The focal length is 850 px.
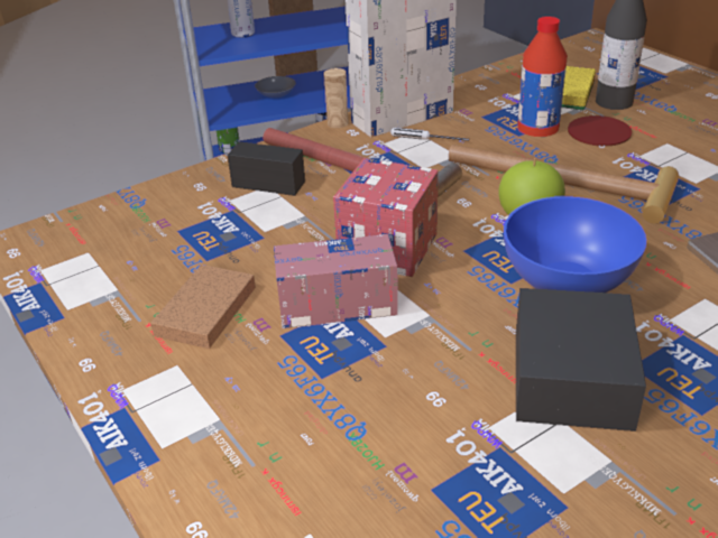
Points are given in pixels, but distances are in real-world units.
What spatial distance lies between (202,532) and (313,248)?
342 millimetres

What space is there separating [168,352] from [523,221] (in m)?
0.441

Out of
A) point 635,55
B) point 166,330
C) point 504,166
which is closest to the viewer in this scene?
point 166,330

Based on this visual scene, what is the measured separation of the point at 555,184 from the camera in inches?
41.43

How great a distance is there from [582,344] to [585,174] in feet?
1.310

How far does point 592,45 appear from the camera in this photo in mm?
1572

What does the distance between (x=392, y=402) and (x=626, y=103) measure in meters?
0.752

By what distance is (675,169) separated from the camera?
1.147 meters

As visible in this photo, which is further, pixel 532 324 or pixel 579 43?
pixel 579 43

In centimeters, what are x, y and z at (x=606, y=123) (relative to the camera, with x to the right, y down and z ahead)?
(38.2, -22.5, 130.7)

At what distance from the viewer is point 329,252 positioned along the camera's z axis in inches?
36.92

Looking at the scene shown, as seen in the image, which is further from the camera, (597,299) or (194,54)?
(194,54)

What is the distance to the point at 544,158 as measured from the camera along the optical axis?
123.4 centimetres

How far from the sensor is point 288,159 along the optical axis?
1.151 meters

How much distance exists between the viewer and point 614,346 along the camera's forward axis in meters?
0.810

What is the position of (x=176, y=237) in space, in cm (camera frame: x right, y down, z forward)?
(-23.8, -4.2, 110.3)

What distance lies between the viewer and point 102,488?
173.9cm
